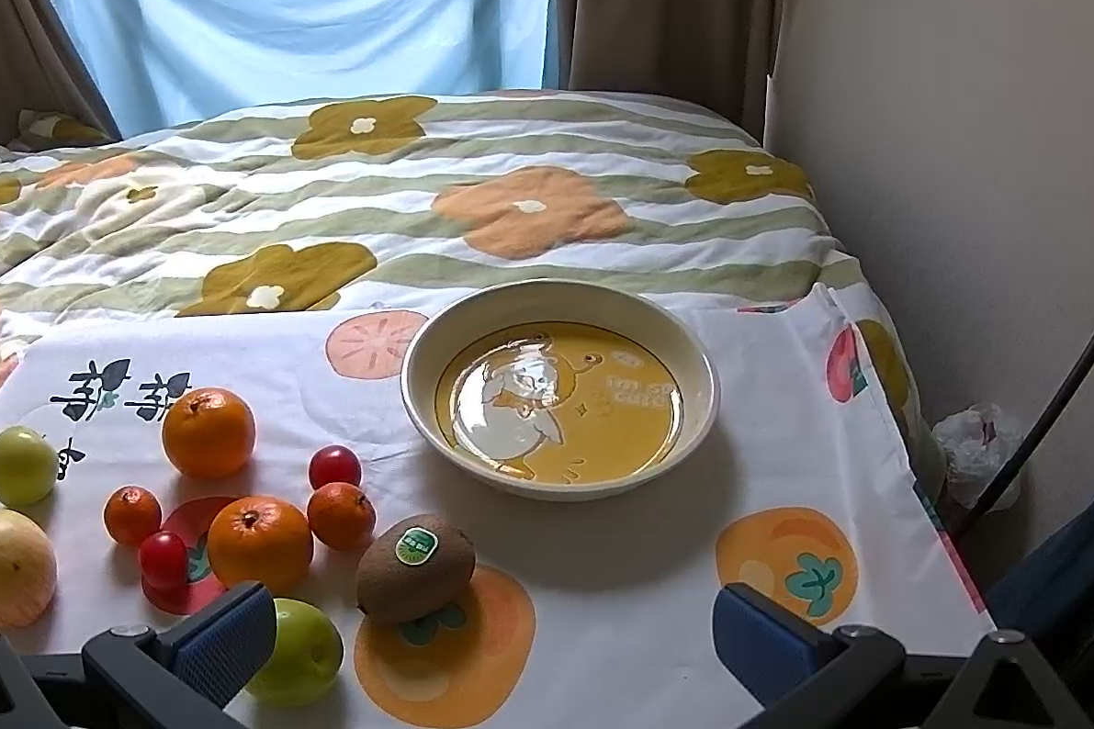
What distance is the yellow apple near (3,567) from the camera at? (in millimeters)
about 309mm

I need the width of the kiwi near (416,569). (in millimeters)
about 64mm

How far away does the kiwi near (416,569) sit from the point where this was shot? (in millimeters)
about 330mm

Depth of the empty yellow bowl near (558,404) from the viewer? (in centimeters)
about 44.9cm

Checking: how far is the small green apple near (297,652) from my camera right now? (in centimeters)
about 29.0cm

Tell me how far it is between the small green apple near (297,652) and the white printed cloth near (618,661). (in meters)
about 0.158m

